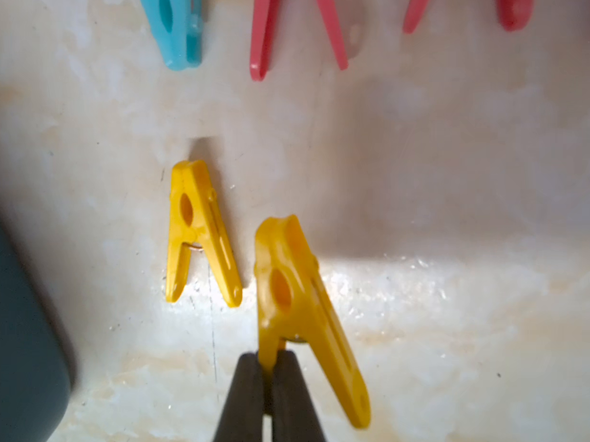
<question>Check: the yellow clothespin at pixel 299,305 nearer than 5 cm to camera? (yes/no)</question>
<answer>No</answer>
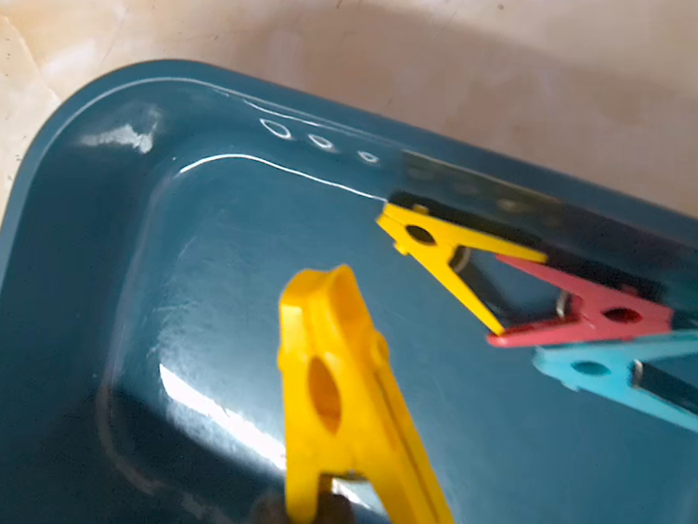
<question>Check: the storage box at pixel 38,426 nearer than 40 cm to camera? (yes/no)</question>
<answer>Yes</answer>
